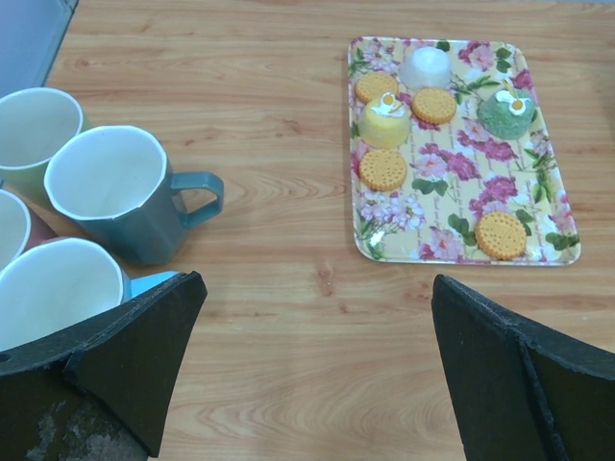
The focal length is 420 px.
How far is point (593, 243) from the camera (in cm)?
40.5
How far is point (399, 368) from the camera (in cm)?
34.6
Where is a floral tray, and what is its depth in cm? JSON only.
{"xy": [477, 175], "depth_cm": 43.0}
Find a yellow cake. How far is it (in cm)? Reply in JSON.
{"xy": [385, 114], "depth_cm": 42.2}
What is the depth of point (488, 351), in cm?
10.2
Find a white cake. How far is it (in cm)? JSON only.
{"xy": [426, 67], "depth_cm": 46.3}
